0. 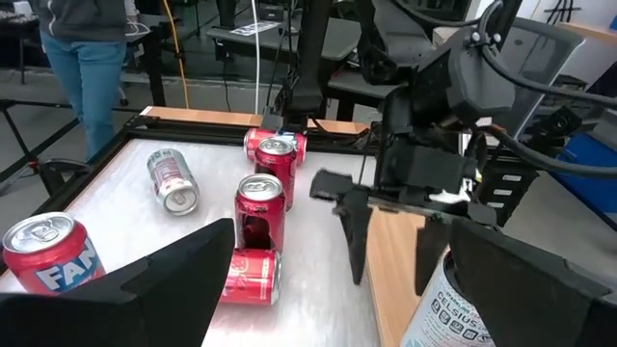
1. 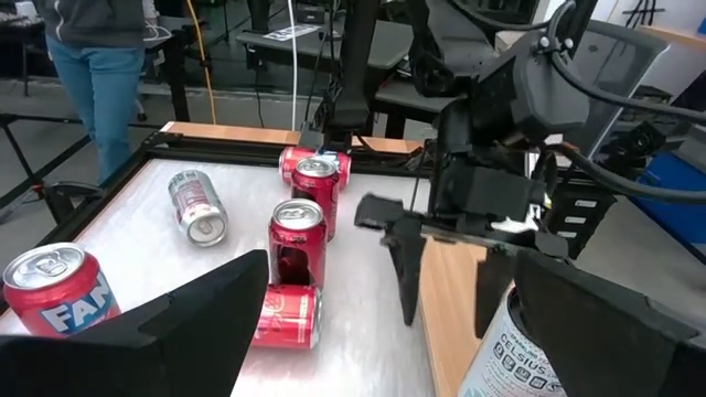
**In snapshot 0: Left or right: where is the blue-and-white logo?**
left

